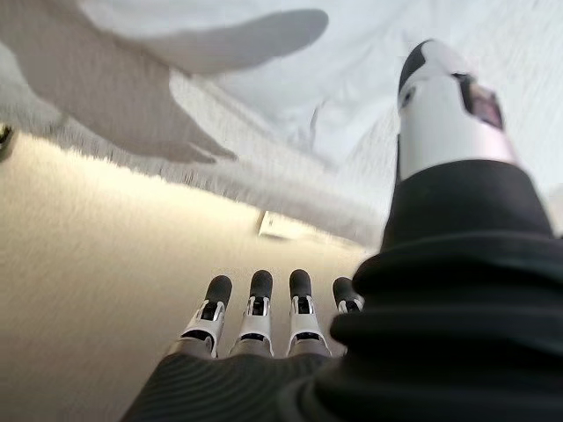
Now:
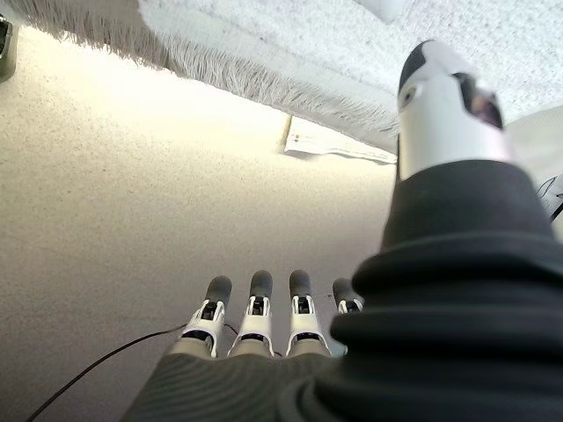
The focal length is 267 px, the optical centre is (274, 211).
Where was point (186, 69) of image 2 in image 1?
[173, 177]
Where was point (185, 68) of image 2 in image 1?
[173, 176]
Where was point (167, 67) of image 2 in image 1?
[158, 175]
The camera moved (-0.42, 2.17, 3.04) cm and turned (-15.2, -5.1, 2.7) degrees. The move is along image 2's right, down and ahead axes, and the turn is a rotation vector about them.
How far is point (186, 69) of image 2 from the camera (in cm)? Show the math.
In image 1: (173, 177)
Lens distortion: small
With the camera's turn undone = (173, 177) rotated by (15.2, 5.1, -2.7) degrees = (190, 108)
Parallax in y = 108 - 69 = 39 px
Pixels from centre = 108 - 211 = -103 px
Depth = (focal length * move down - pixels from centre * move ahead) / parallax = (267 * 2.17 - (-103) * 3.04) / 39 = (579.39 - (-313.12)) / 39 = 892.51 / 39 = 22.9 cm
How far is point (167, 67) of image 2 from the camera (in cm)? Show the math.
In image 1: (158, 175)
Lens distortion: small
With the camera's turn undone = (158, 175) rotated by (15.2, 5.1, -2.7) degrees = (175, 106)
Parallax in y = 106 - 67 = 39 px
Pixels from centre = 106 - 211 = -105 px
Depth = (focal length * move down - pixels from centre * move ahead) / parallax = (267 * 2.17 - (-105) * 3.04) / 39 = (579.39 - (-319.2)) / 39 = 898.59 / 39 = 23.0 cm
